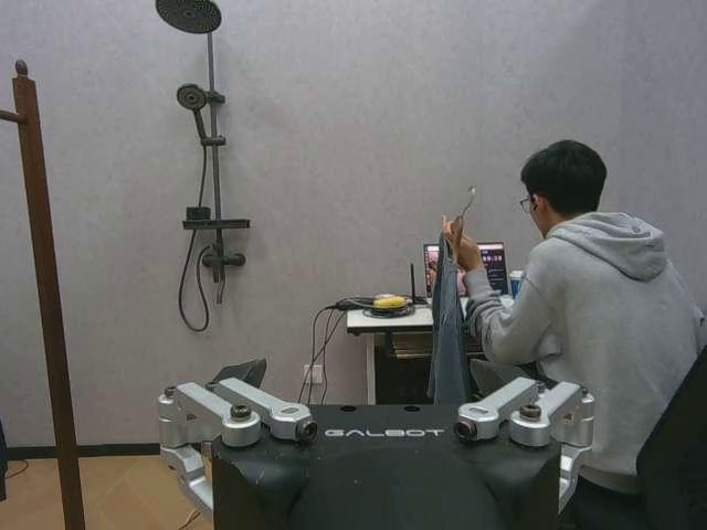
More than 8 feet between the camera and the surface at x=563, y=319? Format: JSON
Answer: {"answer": false}
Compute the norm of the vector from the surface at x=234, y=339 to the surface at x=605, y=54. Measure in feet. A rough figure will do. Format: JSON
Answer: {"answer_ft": 7}
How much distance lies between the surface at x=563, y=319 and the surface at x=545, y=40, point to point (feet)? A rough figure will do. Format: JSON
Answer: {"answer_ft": 5}
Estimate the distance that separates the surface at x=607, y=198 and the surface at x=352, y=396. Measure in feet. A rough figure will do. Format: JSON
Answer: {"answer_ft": 5}
